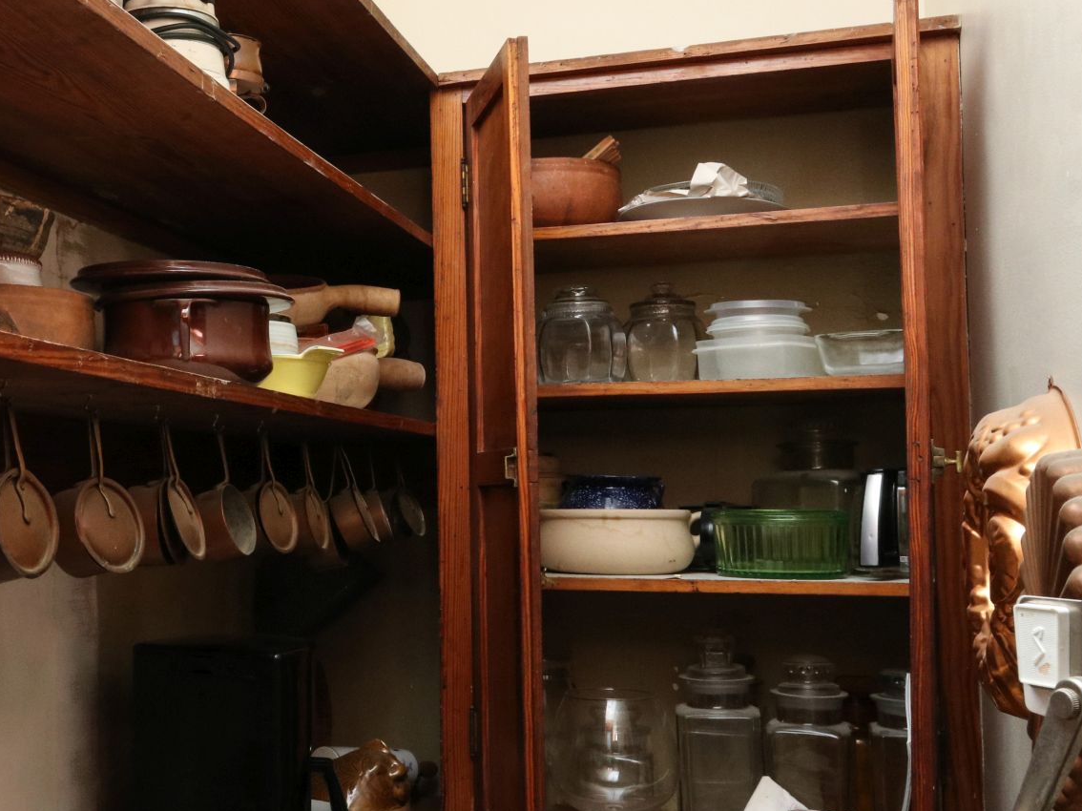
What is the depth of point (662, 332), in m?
2.12
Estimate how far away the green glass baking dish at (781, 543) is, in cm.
193.8
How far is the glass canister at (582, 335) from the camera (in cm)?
213.1
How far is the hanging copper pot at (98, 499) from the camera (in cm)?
135.0
